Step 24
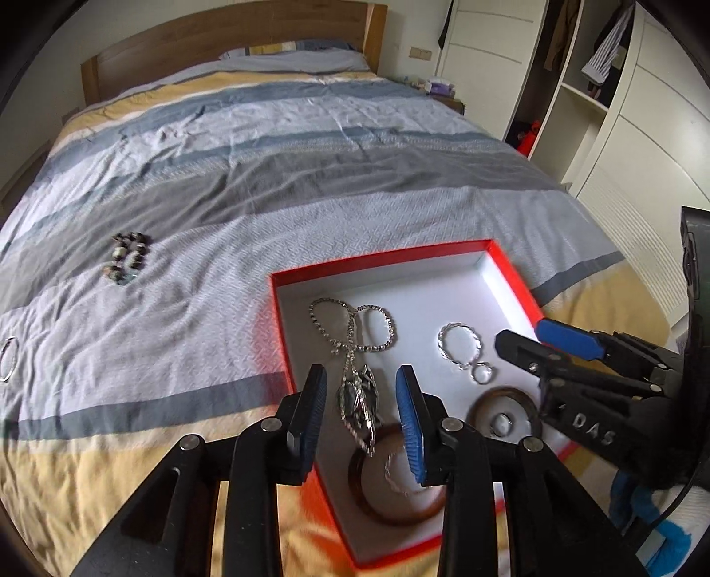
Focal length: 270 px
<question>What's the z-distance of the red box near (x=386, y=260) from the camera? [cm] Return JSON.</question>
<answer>{"answer_cm": 21.7}</answer>
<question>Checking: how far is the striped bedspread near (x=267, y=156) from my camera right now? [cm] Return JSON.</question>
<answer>{"answer_cm": 36.9}</answer>
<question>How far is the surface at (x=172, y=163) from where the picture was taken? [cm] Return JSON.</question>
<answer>{"answer_cm": 35.0}</answer>
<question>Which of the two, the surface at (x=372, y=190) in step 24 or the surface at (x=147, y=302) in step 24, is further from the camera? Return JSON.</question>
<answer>{"answer": "surface at (x=372, y=190) in step 24"}</answer>
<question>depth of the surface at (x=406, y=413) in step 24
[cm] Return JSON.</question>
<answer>{"answer_cm": 9.3}</answer>
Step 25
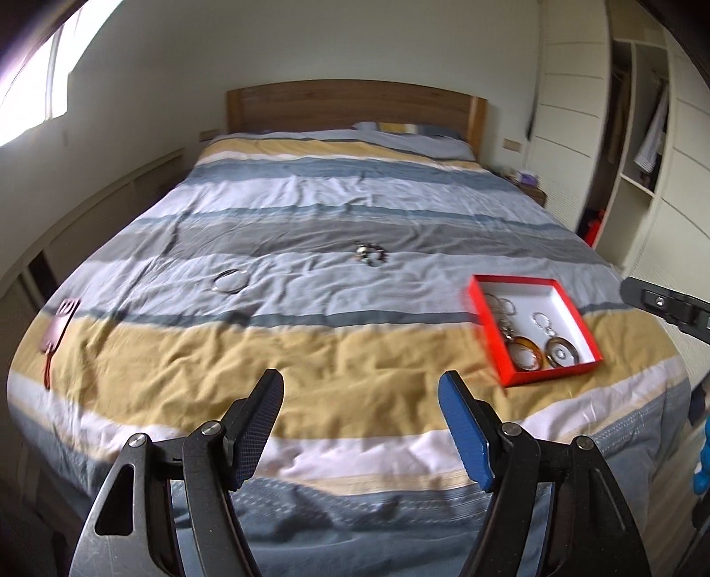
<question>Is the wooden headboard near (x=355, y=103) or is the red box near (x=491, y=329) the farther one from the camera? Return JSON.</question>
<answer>{"answer": "wooden headboard"}</answer>
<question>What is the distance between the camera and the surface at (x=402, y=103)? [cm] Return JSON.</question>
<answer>{"answer_cm": 149.9}</answer>
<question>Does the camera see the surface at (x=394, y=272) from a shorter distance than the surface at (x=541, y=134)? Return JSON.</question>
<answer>{"answer": true}</answer>
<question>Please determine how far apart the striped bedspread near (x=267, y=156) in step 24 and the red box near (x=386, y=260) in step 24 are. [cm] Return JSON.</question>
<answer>{"answer_cm": 30.1}</answer>
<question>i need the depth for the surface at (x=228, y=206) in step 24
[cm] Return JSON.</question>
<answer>{"answer_cm": 28.4}</answer>
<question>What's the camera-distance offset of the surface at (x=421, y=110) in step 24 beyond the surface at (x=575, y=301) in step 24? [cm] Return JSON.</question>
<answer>{"answer_cm": 39.1}</answer>
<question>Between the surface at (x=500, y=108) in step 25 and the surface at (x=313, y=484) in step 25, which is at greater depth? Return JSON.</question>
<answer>{"answer": "surface at (x=500, y=108) in step 25"}</answer>
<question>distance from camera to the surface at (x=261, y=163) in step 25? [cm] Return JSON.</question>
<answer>{"answer_cm": 115.1}</answer>
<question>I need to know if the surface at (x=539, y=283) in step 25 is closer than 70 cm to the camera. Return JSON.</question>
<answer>{"answer": true}</answer>
